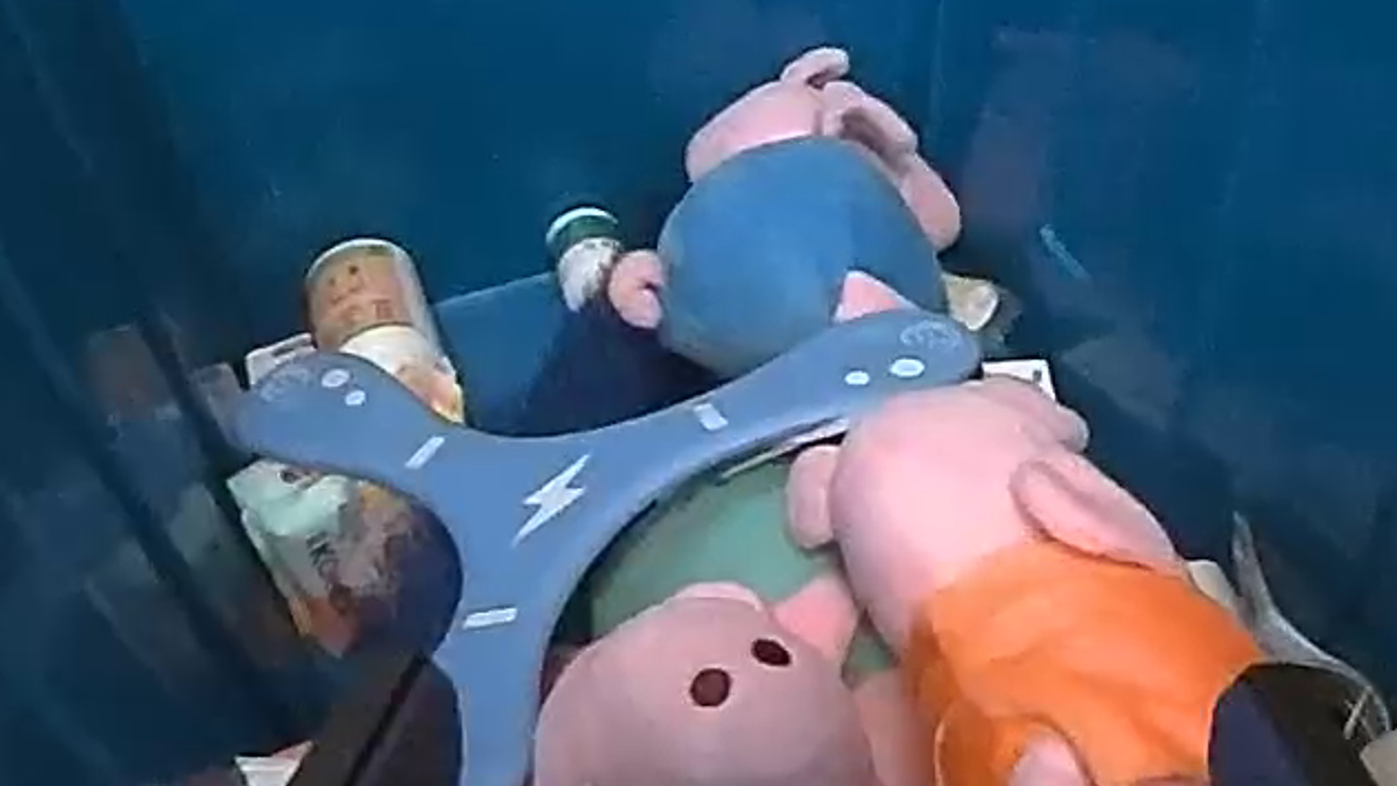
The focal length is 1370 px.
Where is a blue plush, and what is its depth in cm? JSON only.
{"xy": [758, 249], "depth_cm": 46.3}
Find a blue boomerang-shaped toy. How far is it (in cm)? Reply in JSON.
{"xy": [536, 509], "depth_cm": 38.1}
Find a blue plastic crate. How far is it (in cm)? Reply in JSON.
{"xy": [1351, 118], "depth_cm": 35.0}
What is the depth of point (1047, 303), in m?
0.534
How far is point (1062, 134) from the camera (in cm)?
49.8
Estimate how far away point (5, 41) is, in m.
0.320
